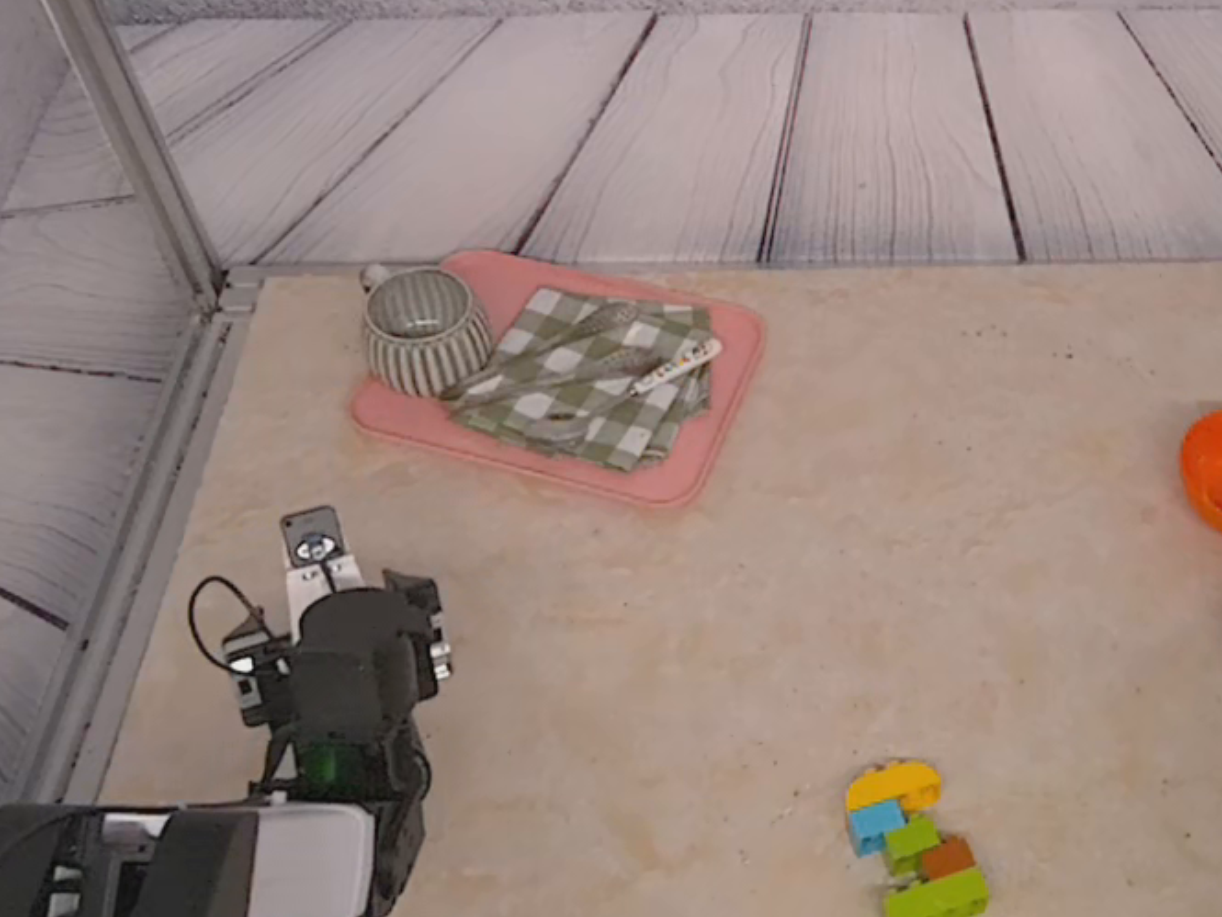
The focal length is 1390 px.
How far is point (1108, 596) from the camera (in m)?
1.020
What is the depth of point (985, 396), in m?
1.150
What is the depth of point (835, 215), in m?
1.231
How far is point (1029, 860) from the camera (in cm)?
89.2
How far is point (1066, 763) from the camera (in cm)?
93.7
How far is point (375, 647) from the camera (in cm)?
72.5
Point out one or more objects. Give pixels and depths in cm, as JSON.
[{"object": "grey ribbed cup", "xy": [429, 335], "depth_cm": 109.1}, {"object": "green checked cloth", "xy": [620, 383], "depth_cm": 113.1}, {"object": "pink tray", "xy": [631, 388], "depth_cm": 112.9}, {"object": "white clip on cloth", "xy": [695, 353], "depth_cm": 114.4}]
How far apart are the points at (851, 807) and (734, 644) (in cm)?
16.0
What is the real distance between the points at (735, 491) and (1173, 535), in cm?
33.6
